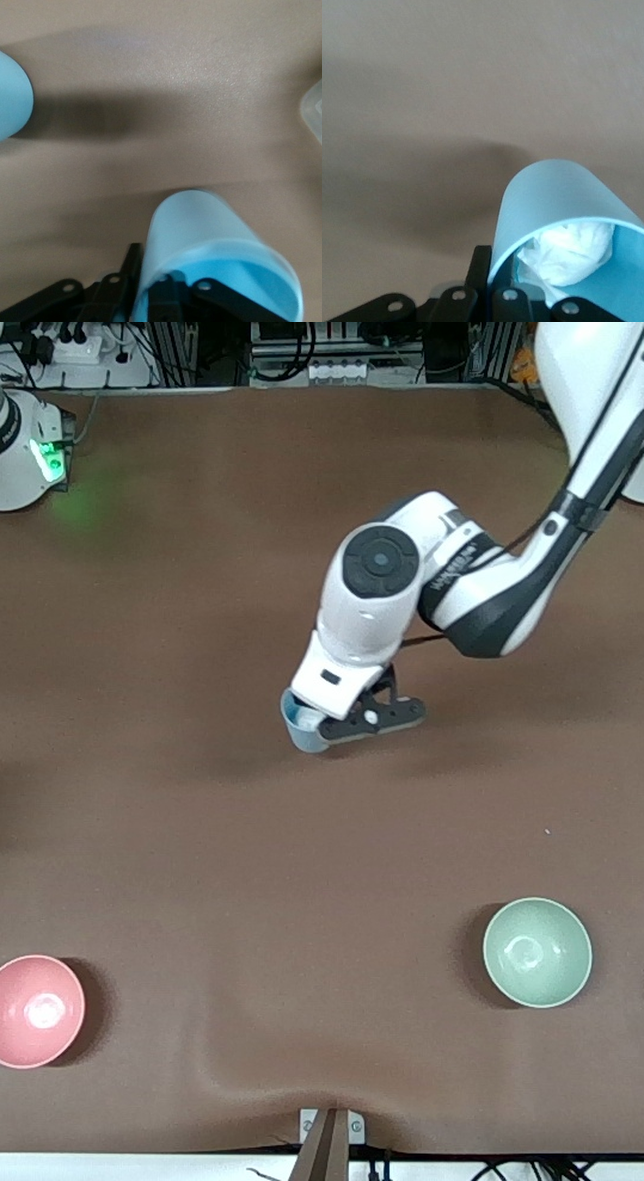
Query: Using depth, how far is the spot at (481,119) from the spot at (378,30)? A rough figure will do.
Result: 3 inches
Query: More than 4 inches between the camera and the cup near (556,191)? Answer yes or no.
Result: Yes
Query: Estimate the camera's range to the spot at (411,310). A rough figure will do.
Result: 5 inches
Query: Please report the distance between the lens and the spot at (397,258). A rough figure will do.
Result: 11 inches
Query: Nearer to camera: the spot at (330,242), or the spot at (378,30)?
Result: The spot at (378,30)
